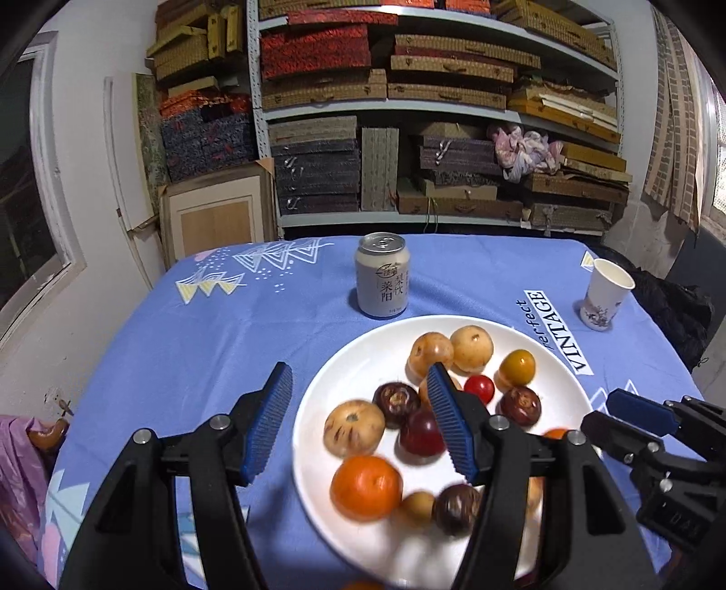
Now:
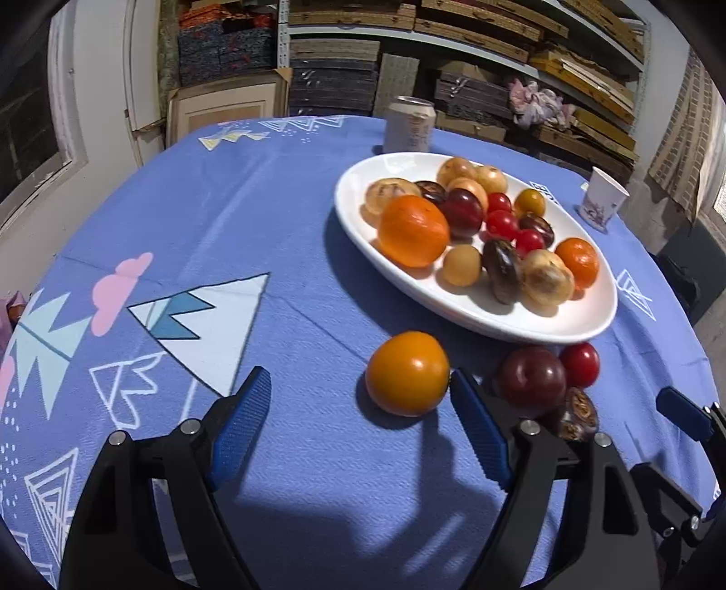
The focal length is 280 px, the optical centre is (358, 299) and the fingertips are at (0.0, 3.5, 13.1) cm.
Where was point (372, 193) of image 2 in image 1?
[329, 435]
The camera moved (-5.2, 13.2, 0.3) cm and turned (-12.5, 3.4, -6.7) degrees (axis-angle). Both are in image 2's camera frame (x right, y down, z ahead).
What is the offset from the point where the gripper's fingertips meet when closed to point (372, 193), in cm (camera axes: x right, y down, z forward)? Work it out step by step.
Same point in image 1: (329, 435)
Lens distortion: too large to triangulate
Depth by eye ≈ 19.9 cm
Right of the camera ≈ 1.1 cm
Down from the camera ≈ -7.9 cm
Offset = (right, down, depth) − fingertips = (1.1, -7.9, 19.9) − (0.0, 3.5, 13.1) = (1.1, -11.4, 6.8) cm
Between the fingers? no
